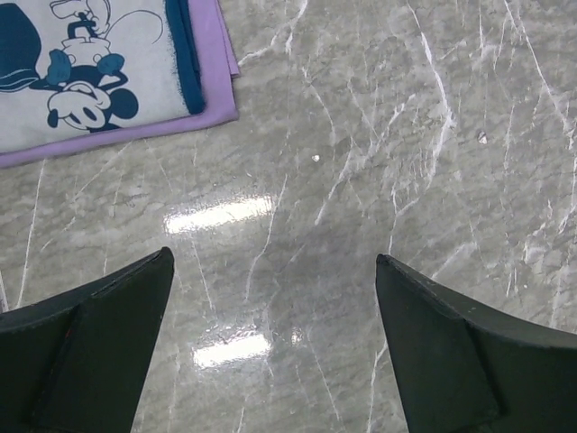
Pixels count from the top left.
For alignment with the purple cloth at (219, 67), the direction of travel is left.
Ignoring sideways offset, the purple cloth is ahead of the fingertips along the gripper's pointing direction by 9.6 inches.
